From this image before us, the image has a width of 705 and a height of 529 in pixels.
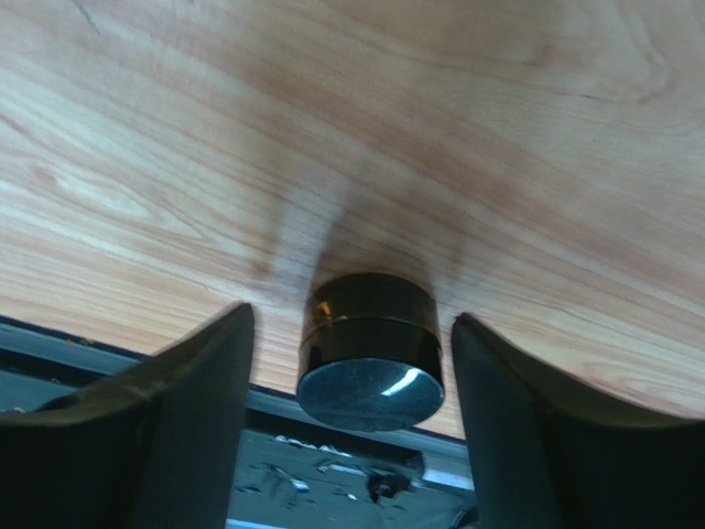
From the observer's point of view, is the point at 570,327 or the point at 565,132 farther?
the point at 570,327

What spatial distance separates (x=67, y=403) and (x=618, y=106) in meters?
0.125

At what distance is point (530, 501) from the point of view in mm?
81

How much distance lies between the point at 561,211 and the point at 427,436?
150mm

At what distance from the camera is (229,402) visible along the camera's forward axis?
118 millimetres

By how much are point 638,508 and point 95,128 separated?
12.9cm

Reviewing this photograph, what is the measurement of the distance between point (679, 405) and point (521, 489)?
0.535 feet

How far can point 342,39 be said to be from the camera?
0.324 ft

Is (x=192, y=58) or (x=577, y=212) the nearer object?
(x=192, y=58)

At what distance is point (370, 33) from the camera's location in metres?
0.098

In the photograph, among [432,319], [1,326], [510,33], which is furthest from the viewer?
[1,326]

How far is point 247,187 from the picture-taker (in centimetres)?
12.7

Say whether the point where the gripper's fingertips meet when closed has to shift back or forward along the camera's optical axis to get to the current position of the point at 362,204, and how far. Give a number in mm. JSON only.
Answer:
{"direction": "back", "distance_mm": 20}

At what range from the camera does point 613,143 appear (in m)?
0.114

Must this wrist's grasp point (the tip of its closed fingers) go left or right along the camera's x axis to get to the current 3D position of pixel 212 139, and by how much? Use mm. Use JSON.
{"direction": "left", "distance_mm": 35}

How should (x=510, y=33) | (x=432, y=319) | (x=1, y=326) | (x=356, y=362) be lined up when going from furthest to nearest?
(x=1, y=326)
(x=432, y=319)
(x=356, y=362)
(x=510, y=33)

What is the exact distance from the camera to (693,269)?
144 mm

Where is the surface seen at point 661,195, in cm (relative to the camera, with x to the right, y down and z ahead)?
(8.3, -1.8, 12.5)

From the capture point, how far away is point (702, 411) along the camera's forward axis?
0.675 ft

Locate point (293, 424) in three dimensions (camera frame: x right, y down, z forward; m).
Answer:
(-0.028, 0.077, 0.229)

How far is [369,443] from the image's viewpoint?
0.808 feet

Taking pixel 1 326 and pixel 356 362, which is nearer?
pixel 356 362

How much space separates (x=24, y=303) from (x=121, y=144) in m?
0.084

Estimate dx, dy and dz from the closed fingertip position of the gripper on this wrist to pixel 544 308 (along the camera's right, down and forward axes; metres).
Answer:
(0.064, -0.002, 0.009)

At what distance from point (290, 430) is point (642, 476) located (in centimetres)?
19.6

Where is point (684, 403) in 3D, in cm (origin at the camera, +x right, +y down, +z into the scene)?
(14.3, 6.0, 20.1)

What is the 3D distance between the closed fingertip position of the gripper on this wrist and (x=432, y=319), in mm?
25
